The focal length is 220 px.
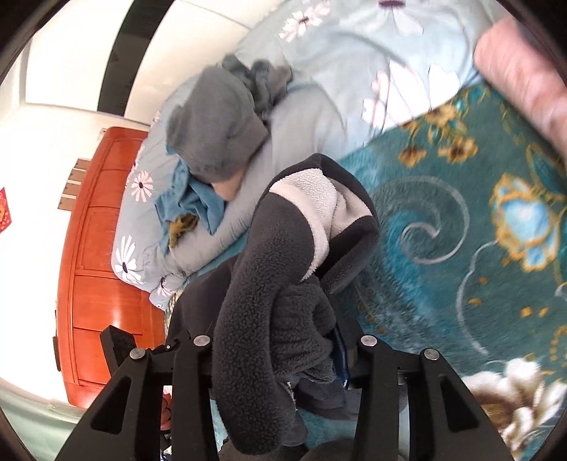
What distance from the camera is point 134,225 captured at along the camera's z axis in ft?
2.421

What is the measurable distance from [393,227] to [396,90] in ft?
0.516

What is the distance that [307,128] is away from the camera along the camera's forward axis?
26.1 cm

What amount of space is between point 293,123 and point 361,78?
118 millimetres

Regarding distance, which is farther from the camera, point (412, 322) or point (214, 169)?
point (214, 169)

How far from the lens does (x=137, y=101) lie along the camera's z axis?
3.564 feet

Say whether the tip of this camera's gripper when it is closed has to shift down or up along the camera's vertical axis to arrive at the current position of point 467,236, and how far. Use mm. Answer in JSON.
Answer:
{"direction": "up", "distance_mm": 42}

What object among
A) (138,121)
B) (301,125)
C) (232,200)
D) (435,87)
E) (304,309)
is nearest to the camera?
(304,309)

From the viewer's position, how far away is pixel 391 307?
19.3cm

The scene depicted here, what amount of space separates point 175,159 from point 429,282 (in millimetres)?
968

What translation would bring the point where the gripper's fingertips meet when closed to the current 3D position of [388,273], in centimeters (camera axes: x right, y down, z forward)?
(10.6, -0.5, 7.2)

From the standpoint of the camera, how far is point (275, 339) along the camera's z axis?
0.077 meters

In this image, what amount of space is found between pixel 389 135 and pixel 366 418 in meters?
0.264

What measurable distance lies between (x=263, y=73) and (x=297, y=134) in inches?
6.66

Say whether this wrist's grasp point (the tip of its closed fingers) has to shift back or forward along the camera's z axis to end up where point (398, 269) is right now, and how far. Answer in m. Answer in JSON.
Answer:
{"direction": "forward", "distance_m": 0.064}

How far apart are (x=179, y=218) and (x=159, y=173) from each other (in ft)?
1.562

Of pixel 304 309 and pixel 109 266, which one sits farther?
pixel 109 266

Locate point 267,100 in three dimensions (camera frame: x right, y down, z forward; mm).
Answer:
(-27, -246, 317)

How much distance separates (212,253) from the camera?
0.481 m

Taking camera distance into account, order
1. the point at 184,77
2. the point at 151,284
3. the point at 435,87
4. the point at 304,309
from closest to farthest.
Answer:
the point at 304,309 → the point at 435,87 → the point at 151,284 → the point at 184,77

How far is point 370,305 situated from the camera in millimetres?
211

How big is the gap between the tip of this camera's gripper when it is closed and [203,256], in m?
0.415

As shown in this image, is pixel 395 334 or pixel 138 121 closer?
pixel 395 334

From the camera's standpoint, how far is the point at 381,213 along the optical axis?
21.5cm

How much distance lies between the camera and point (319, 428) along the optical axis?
0.219 meters

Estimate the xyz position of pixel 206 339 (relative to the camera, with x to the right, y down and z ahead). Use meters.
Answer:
(-0.032, 0.040, 0.081)

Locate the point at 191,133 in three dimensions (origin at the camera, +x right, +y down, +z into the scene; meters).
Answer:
(-0.145, -0.173, 0.293)
